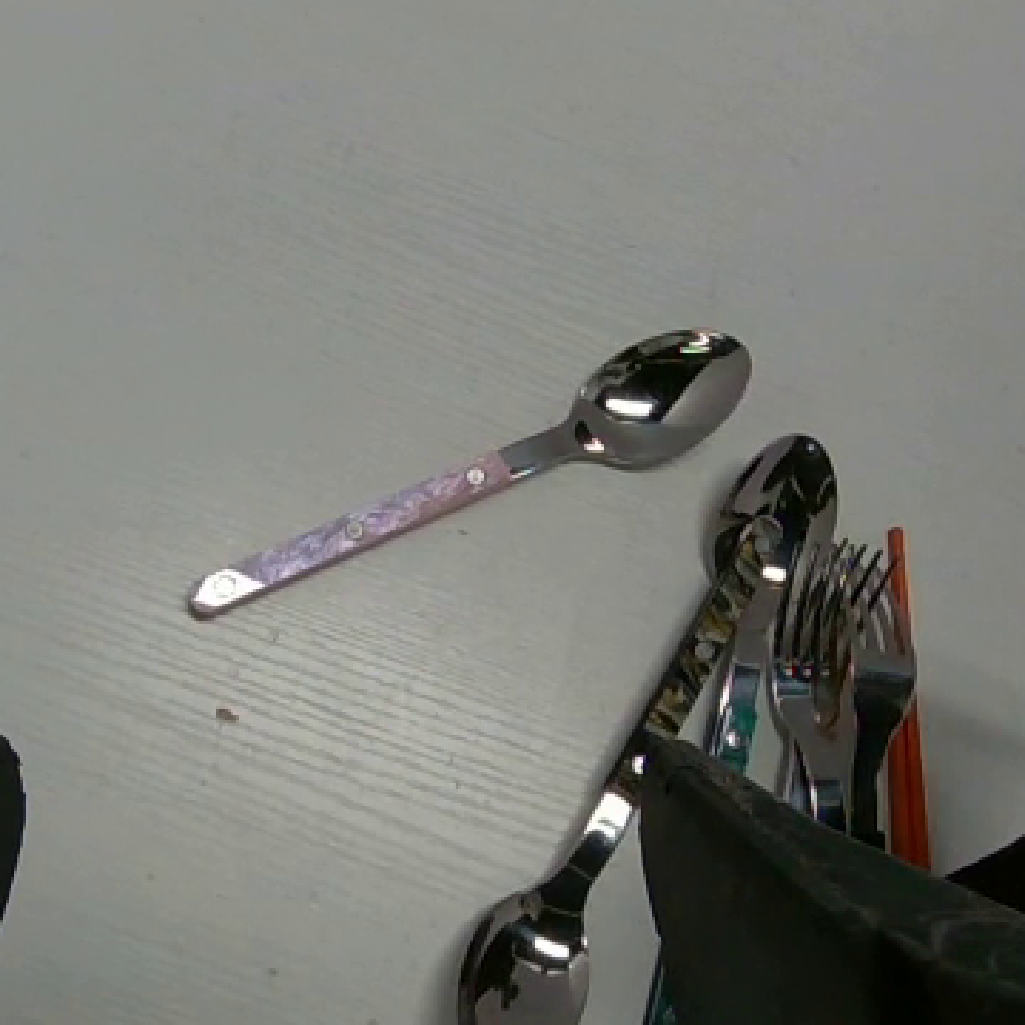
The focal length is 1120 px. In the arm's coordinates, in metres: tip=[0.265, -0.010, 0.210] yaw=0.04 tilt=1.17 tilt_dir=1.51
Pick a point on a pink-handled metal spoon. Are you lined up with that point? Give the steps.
Pink-handled metal spoon: pixel (667, 391)
Going straight down, the gripper lands at: (209, 867)
Gap right in the picture ~ 0.143 m
Gap up in the picture ~ 0.156 m
Picture right, in the arm's axes = (cos(yaw), sin(yaw)) = (cos(0.04), sin(0.04)) = (0.999, 0.040)
Picture up, in the arm's axes = (-sin(yaw), cos(yaw)) = (-0.040, 0.999)
Move = gap right * picture right + gap up * picture up = 0.143 * (0.999, 0.040) + 0.156 * (-0.040, 0.999) = (0.137, 0.162) m
Goal = tip + move = (0.265, -0.010) + (0.137, 0.162) = (0.402, 0.152) m
Length of the move = sqrt(0.137**2 + 0.162**2) = 0.212 m
Lined up (within 0.02 m)? 0.212 >= 0.02, so no
